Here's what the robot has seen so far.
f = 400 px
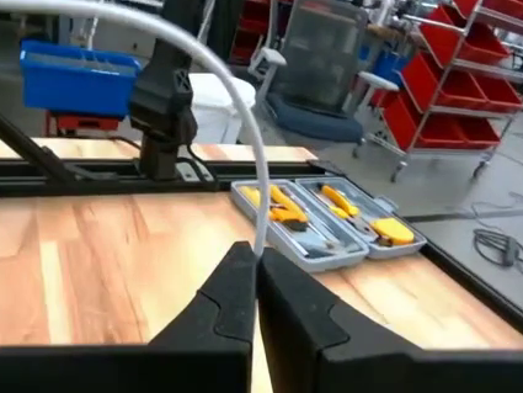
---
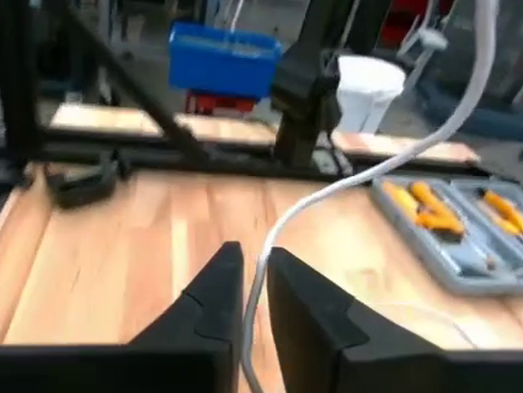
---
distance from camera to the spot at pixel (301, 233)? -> about 0.48m
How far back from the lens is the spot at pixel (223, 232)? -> about 0.45m
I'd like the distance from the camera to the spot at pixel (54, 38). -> about 2.31m
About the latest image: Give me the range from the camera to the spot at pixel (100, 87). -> about 2.24m
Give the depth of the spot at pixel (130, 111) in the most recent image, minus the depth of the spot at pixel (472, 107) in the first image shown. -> -2.52m
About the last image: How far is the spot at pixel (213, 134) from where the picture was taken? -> about 0.63m
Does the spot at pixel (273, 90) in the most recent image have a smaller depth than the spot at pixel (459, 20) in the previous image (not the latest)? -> yes
